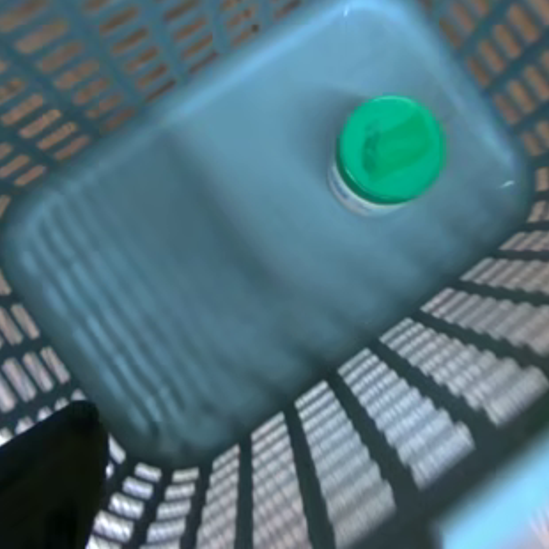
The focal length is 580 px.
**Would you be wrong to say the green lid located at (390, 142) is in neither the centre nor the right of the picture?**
yes

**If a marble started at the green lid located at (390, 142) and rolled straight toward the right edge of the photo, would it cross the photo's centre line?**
no

